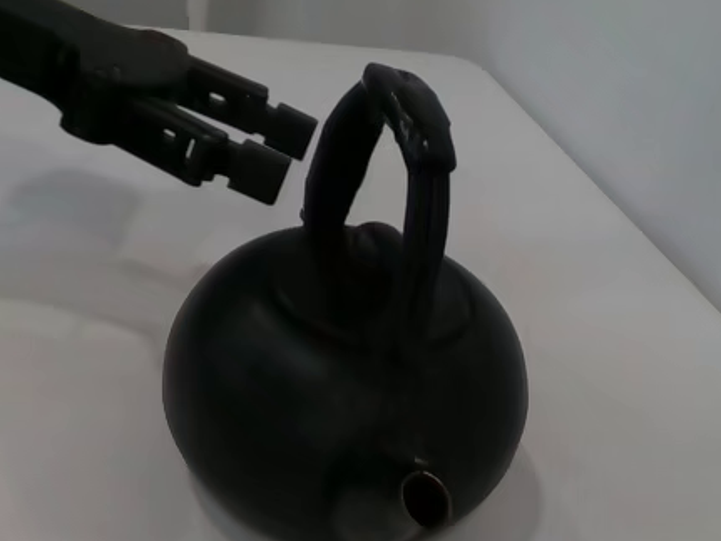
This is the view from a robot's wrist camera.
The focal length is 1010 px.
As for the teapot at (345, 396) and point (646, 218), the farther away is point (646, 218).
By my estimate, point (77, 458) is 36.9 centimeters from the camera.
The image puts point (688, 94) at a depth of 55.8 centimeters.
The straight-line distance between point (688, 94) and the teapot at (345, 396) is 34.0 centimeters.
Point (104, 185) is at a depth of 53.0 centimeters.
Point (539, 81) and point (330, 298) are 43.1 centimeters apart.
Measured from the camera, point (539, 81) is 70.6 centimeters away.
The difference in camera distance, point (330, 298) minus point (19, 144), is -22.6 centimeters.
